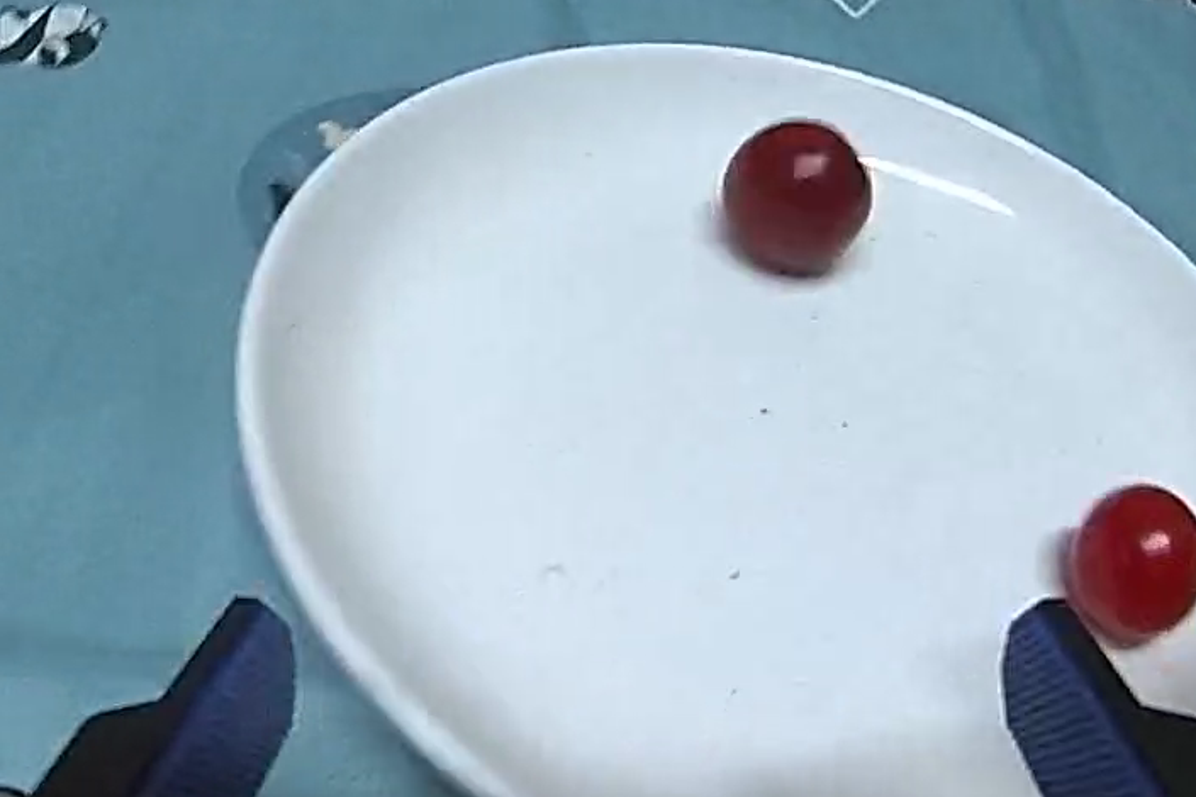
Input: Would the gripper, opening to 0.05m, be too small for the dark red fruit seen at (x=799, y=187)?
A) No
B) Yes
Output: A
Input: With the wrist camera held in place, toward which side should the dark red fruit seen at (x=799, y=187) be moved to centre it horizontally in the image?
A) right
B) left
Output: B
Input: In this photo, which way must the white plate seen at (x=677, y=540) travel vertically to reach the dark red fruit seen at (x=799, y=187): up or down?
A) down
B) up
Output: B
